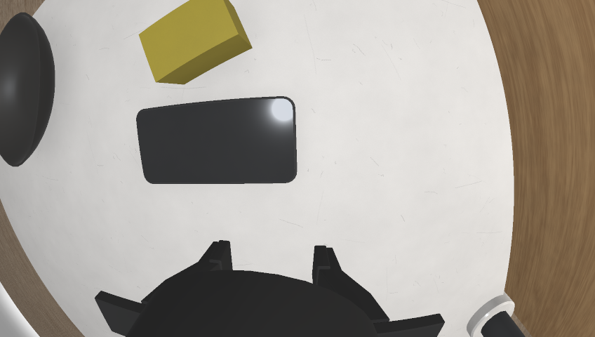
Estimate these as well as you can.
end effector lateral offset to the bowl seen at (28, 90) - left 0.363 m
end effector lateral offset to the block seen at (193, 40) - left 0.058 m
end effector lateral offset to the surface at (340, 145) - right 0.051 m
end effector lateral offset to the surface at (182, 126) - left 0.087 m
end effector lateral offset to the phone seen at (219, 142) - left 0.052 m
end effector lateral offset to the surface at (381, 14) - right 0.087 m
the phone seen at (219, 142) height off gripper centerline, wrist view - up 0.049 m
